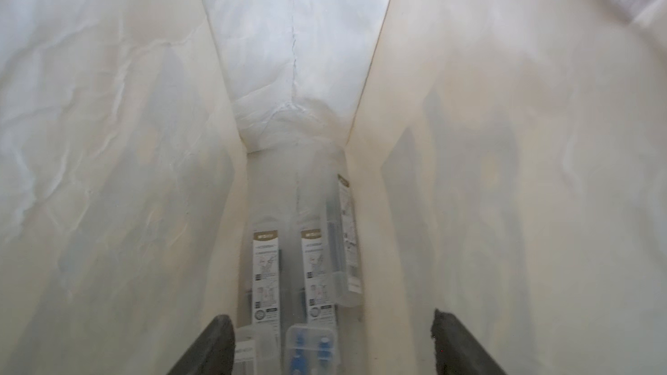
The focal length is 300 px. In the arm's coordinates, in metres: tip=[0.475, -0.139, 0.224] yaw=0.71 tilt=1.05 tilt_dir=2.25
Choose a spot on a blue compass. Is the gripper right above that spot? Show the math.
Blue compass: at (310, 358)
Where the gripper would land: (319, 357)
Offset right in the picture ≈ -0.008 m
Offset up in the picture ≈ -0.001 m
Picture right, in the arm's axes = (cos(yaw), sin(yaw)) = (cos(0.71), sin(0.71)) = (0.758, 0.652)
Picture up, in the arm's axes = (-sin(yaw), cos(yaw)) = (-0.652, 0.758)
Move = offset right · picture right + offset up · picture up = -0.008 · (0.758, 0.652) + (-0.001) · (-0.652, 0.758) = (-0.005, -0.006) m
New position = tip + move = (0.475, -0.139) + (-0.005, -0.006) = (0.470, -0.145) m
Length of the move = √((-0.005)² + (-0.006)²) = 0.008 m
Lined up (within 0.02 m)? 0.008 < 0.02, so yes
